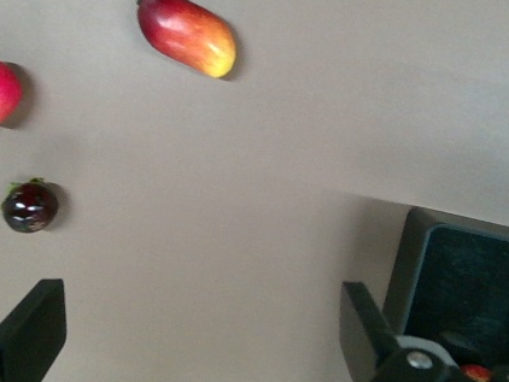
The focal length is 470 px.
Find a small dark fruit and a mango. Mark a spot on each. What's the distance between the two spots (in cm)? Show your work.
Small dark fruit: pixel (30, 207), depth ≈ 53.3 cm
Mango: pixel (188, 34), depth ≈ 48.6 cm
Gap across the image ≈ 26.5 cm
Depth gap = 53.3 − 48.6 = 4.7 cm
Distance = √(gap across the image² + depth gap²) = √(26.5² + 4.7²) = 26.9 cm
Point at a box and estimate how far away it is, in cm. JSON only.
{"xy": [481, 275], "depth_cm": 52.0}
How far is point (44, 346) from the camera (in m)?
0.134
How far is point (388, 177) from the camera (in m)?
0.526
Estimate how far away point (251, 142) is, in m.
0.543
